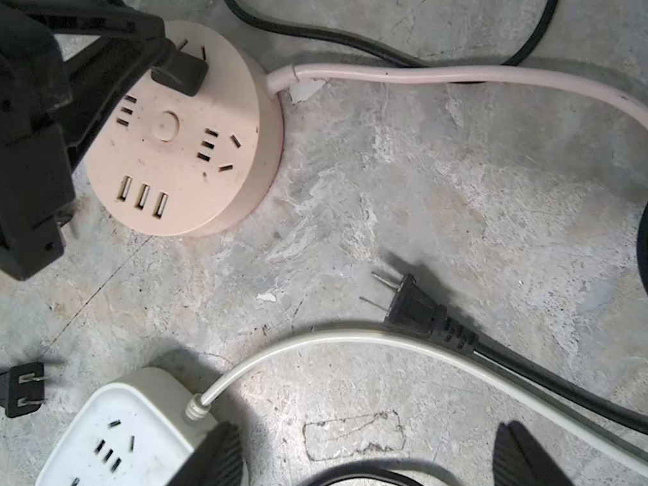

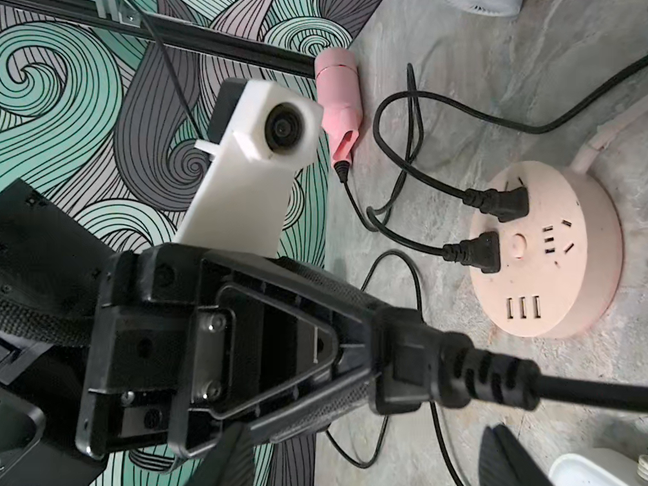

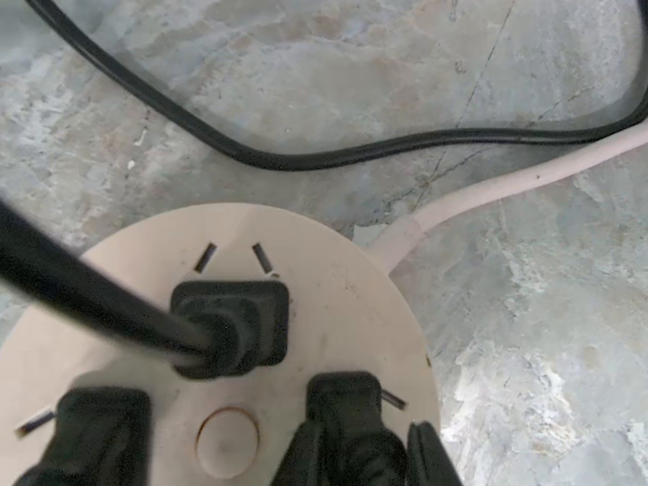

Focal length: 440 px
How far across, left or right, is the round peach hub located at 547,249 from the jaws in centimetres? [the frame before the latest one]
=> That's 11.3 centimeters right.
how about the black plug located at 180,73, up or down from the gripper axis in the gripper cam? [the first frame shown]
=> Should be up.
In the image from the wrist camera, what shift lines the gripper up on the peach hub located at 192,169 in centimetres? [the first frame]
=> Jog 8.9 centimeters left and 0.1 centimeters up.
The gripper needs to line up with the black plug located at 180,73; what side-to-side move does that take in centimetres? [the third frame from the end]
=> Maybe 9.2 centimeters left.
